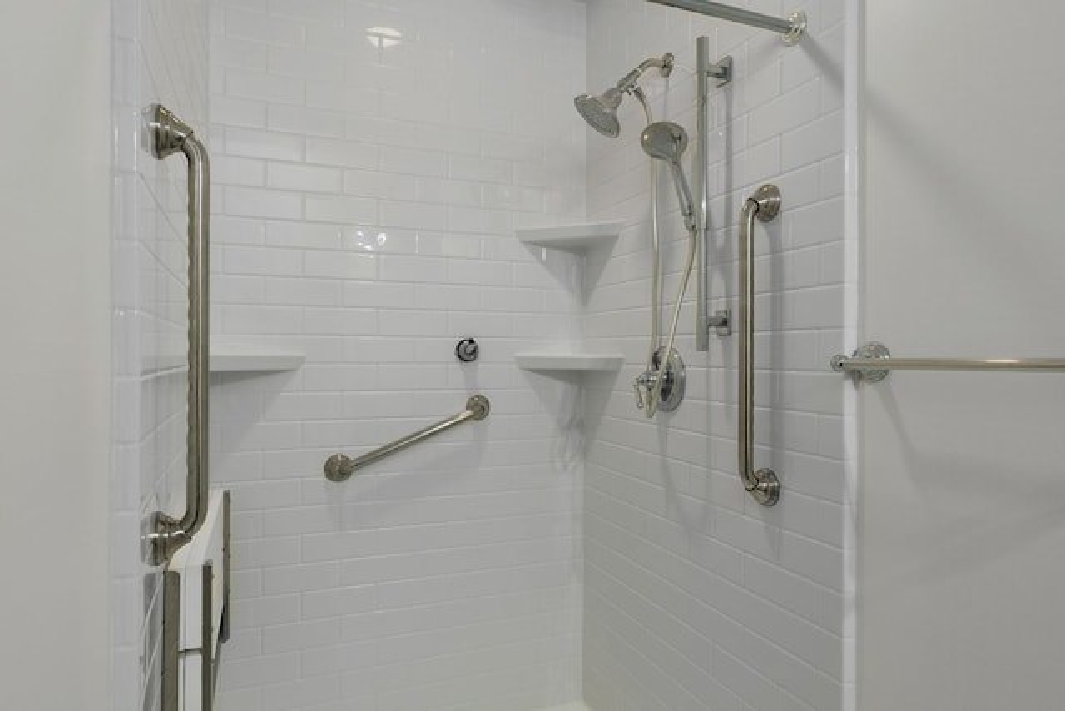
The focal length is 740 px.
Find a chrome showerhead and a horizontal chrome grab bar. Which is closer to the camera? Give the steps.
Chrome showerhead: at (671, 154), depth ≈ 133.4 cm
Horizontal chrome grab bar: at (381, 452), depth ≈ 157.6 cm
Compare the depths: 133.4 < 157.6
Closer to the camera: chrome showerhead
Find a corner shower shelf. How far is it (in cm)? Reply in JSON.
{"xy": [571, 235], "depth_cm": 163.3}
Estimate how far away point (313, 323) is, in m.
1.550
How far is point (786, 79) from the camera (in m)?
1.162
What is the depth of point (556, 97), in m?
1.762
